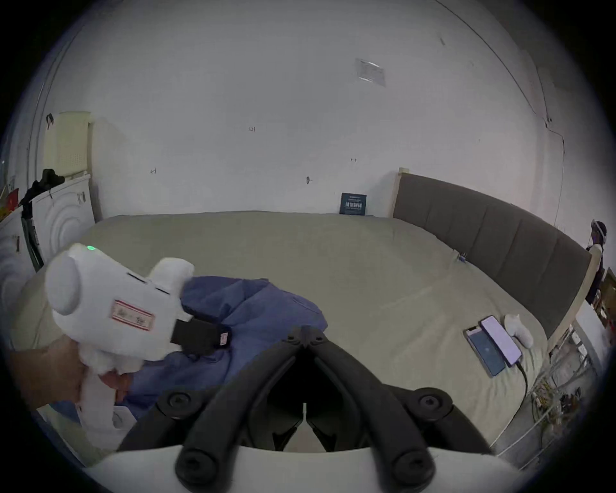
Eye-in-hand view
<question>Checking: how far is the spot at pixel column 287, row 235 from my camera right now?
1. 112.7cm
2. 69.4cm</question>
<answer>2. 69.4cm</answer>
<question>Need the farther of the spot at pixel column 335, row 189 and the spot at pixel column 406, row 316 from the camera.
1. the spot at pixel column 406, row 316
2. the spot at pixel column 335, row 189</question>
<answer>2. the spot at pixel column 335, row 189</answer>
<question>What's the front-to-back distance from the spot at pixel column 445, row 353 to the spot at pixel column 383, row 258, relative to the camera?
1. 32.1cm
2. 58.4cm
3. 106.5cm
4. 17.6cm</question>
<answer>1. 32.1cm</answer>
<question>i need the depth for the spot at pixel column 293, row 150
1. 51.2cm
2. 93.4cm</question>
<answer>2. 93.4cm</answer>
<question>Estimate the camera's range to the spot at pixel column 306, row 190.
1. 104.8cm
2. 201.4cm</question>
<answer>1. 104.8cm</answer>
